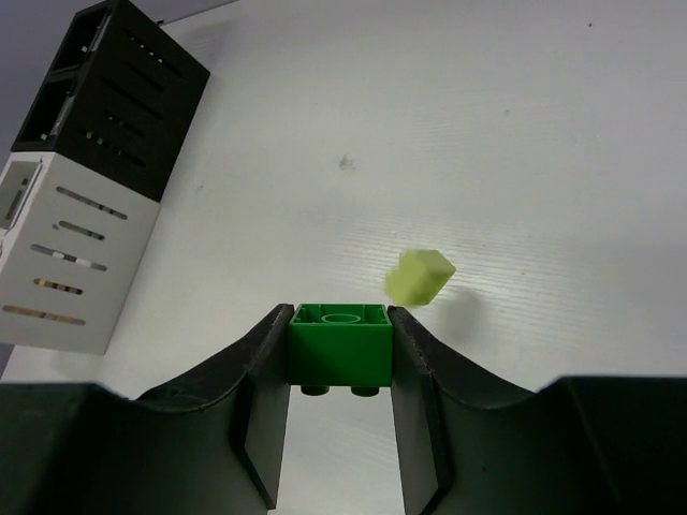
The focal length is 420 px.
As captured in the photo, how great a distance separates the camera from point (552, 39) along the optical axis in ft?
1.045

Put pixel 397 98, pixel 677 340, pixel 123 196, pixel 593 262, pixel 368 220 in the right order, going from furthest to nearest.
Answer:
1. pixel 123 196
2. pixel 397 98
3. pixel 368 220
4. pixel 593 262
5. pixel 677 340

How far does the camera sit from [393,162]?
358 millimetres

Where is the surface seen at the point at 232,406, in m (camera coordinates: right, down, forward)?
(-0.018, 0.026, 0.072)

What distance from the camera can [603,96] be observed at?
0.935 feet

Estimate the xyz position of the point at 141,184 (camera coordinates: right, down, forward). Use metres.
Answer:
(-0.233, -0.084, 0.494)

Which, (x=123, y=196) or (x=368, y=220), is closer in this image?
(x=368, y=220)

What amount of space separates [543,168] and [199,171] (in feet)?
1.221

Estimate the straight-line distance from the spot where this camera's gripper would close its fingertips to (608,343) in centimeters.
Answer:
18.0

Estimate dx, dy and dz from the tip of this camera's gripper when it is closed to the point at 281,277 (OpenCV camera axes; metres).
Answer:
(-0.052, -0.002, 0.231)

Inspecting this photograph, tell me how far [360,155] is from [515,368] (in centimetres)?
21.9

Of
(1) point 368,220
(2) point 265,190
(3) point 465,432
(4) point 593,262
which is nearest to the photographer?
(3) point 465,432

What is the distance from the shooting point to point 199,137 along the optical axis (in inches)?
20.48

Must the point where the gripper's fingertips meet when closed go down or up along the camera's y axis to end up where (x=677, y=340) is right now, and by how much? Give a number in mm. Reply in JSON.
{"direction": "down", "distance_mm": 25}

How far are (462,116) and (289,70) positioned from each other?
22.6 cm

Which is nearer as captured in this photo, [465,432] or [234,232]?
[465,432]

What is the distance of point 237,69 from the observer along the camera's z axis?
1.724 feet

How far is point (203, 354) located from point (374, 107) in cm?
28.0

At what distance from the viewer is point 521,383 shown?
0.255 meters

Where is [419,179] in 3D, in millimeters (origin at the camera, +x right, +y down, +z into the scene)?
(64, -61, 339)

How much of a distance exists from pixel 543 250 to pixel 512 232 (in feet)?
0.078

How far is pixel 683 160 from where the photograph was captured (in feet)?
0.817

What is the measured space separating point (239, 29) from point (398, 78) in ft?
0.946

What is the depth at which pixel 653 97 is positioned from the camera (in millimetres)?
269

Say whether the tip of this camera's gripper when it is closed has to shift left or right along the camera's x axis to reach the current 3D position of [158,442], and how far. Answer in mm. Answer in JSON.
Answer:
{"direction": "left", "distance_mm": 21}

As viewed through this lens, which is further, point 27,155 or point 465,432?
point 27,155

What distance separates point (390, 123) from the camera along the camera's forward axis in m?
0.373
